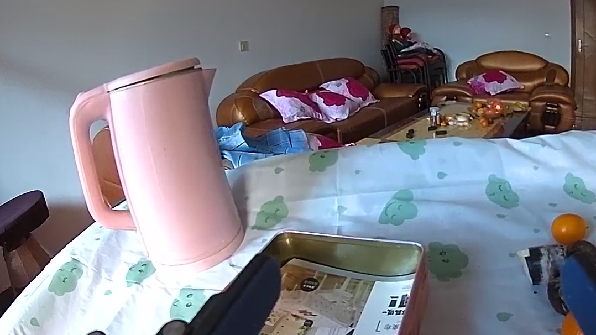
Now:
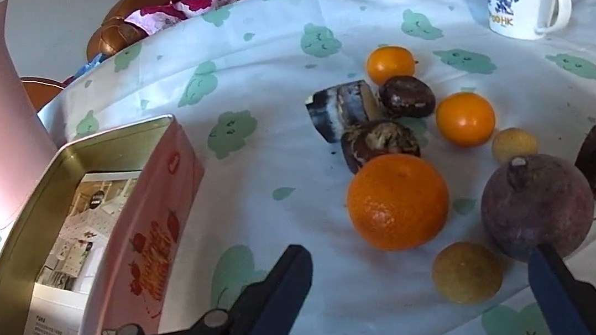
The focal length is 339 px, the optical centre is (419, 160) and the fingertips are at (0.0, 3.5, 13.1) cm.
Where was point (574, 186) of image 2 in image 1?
out of view
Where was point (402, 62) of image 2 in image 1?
[579, 228]
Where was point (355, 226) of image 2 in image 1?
out of view
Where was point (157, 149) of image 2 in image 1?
[417, 272]
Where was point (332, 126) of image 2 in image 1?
[541, 275]
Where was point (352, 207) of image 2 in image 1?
[563, 333]
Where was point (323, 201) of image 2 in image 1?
[534, 326]
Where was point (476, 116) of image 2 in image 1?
out of view
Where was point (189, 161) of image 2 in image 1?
[427, 281]
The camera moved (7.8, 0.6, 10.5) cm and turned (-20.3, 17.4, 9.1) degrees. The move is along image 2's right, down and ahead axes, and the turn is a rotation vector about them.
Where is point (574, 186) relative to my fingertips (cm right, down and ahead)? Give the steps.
In image 1: out of view, so can't triangulate
Depth ≈ 12.6 cm
Right of the camera ≈ 6.2 cm
Down from the camera ≈ 1.0 cm
Offset = (right, down, depth) - fingertips = (6.2, 1.0, 12.6) - (0.0, 3.5, 13.1) = (6.2, -2.5, -0.5) cm
Between the fingers? no
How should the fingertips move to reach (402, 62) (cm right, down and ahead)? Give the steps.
In image 1: (579, 228)
Lens distortion: too large to triangulate
Depth ≈ 26.4 cm
Right of the camera ≈ -1.4 cm
Down from the camera ≈ -7.9 cm
Offset = (right, down, depth) - fingertips = (-1.4, -7.9, 26.4) - (0.0, 3.5, 13.1) = (-1.4, -11.4, 13.3) cm
Between the fingers? no
